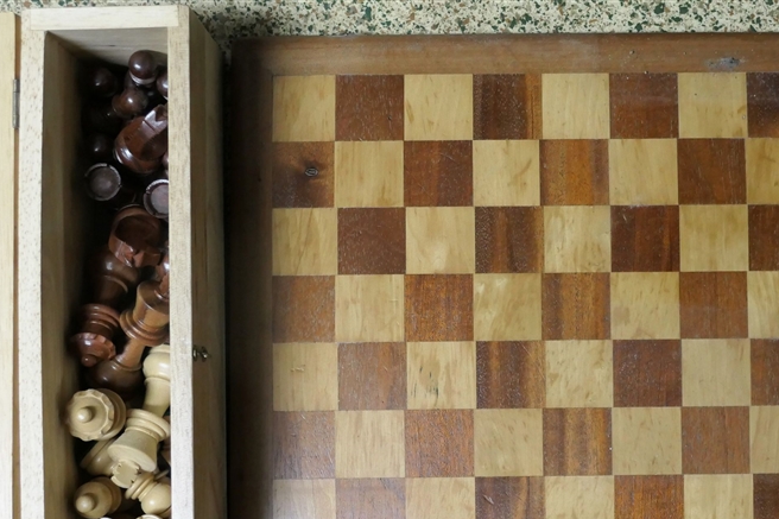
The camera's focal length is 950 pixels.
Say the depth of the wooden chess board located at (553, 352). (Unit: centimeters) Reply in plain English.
From where the picture was taken, the wooden chess board located at (553, 352) is about 69 cm away.
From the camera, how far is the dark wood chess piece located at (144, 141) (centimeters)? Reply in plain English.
In camera coordinates, the dark wood chess piece located at (144, 141) has a depth of 64 cm.
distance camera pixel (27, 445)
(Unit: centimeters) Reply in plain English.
The distance between the lens and pixel (27, 445) is 60 cm.
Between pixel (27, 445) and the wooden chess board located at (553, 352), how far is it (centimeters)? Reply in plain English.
As the crow flies, the wooden chess board located at (553, 352) to pixel (27, 445) is 36 cm.
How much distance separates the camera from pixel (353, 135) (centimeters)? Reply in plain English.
The distance between the lens and pixel (353, 135) is 69 cm.
